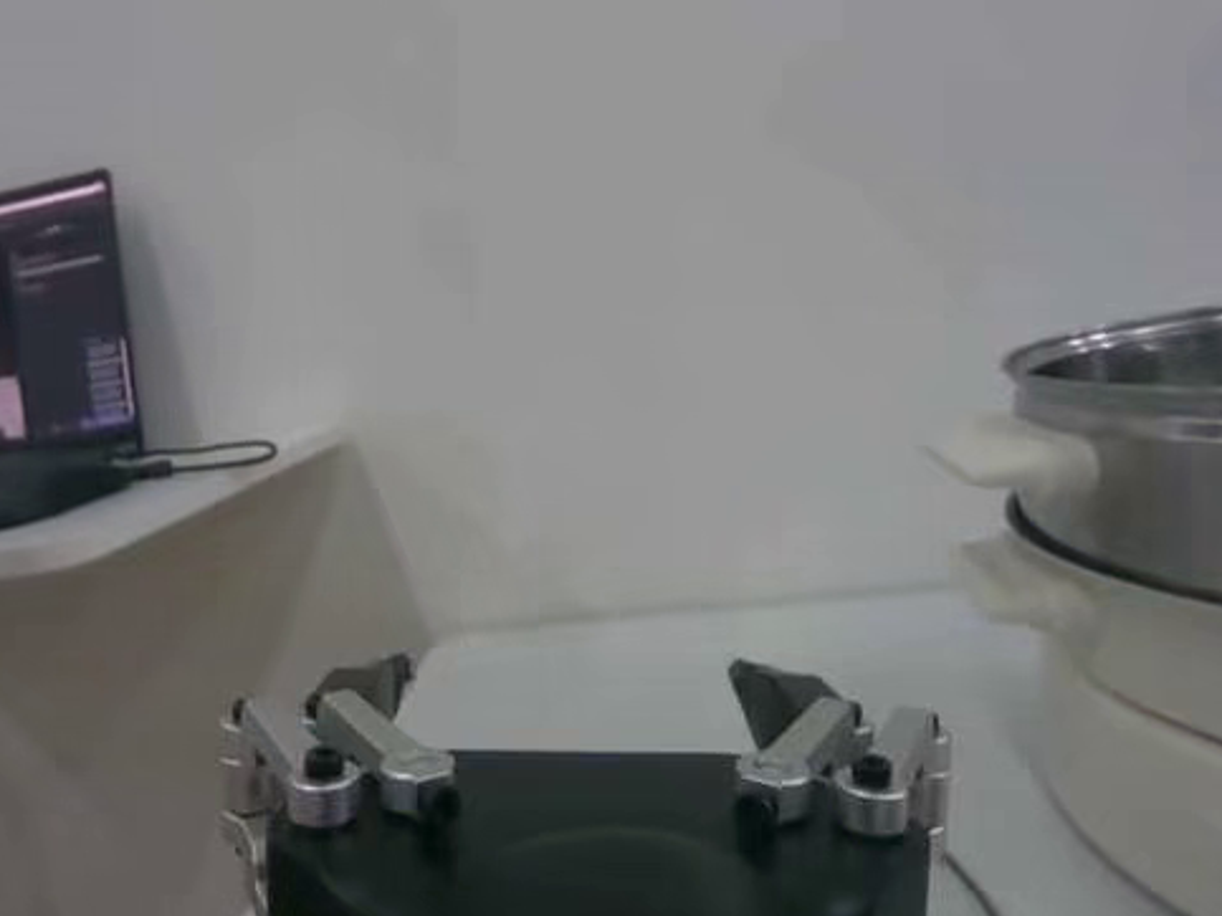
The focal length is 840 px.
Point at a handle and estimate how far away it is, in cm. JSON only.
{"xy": [1003, 451], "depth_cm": 33.6}
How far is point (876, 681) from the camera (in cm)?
55.0
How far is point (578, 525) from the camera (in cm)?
72.8
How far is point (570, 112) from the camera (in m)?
0.67
